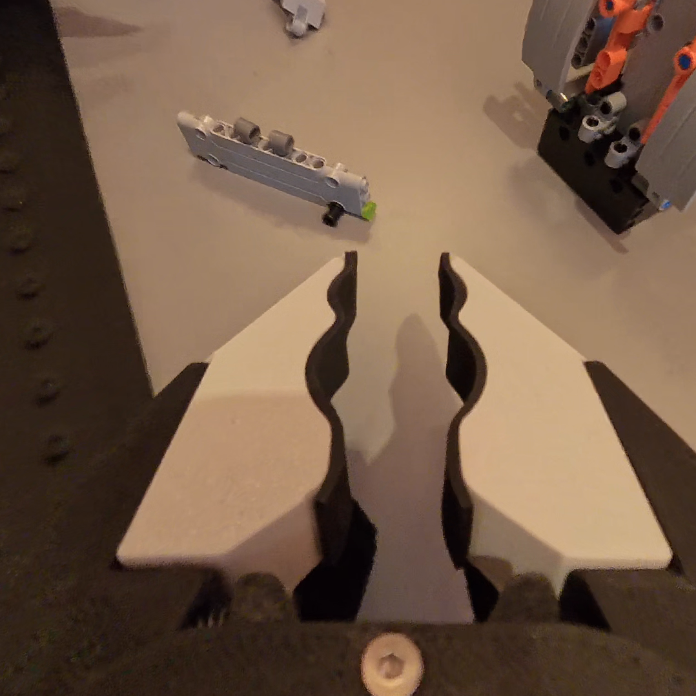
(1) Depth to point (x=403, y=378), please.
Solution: 20 centimetres.
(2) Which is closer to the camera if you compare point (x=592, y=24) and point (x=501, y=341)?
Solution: Point (x=501, y=341).
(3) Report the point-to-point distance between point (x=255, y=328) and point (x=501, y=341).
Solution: 5 centimetres.
